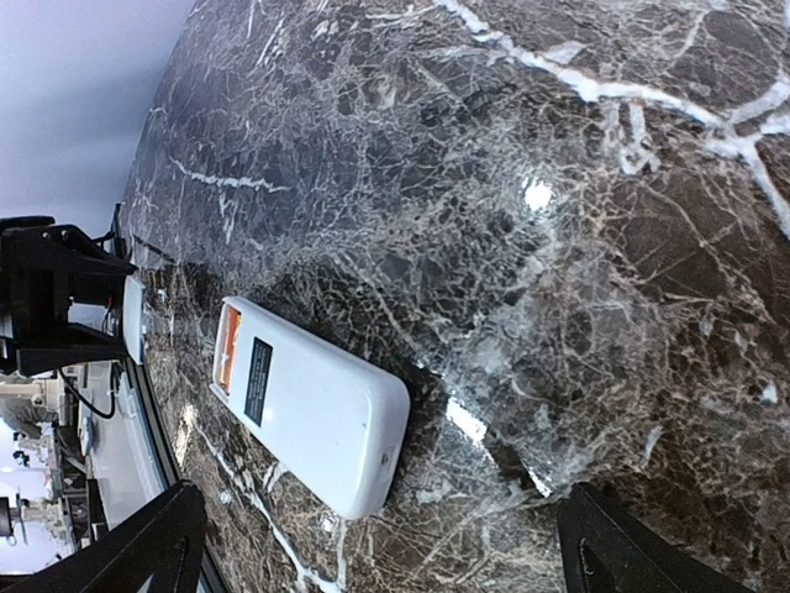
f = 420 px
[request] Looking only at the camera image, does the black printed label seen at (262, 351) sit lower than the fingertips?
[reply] No.
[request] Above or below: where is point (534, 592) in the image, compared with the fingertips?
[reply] Below.
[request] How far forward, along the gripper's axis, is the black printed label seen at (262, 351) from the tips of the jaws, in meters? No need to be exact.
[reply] About 0.08 m.
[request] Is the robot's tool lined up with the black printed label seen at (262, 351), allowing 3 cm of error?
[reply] No.
